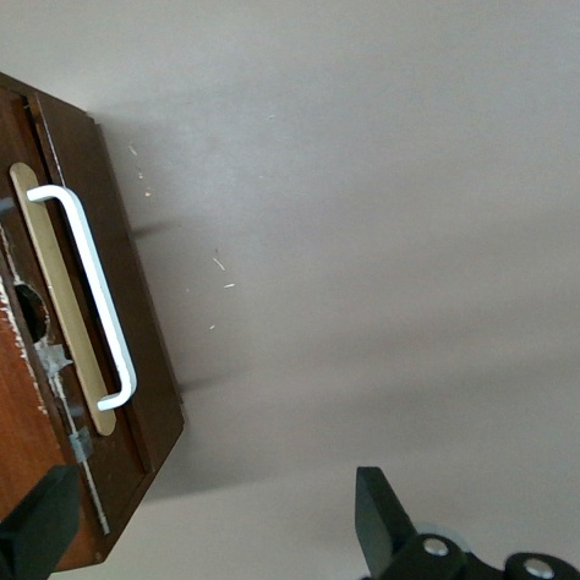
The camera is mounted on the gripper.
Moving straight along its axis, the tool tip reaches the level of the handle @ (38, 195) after 17 cm.
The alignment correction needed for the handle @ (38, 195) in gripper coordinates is 13 cm left and 12 cm up.
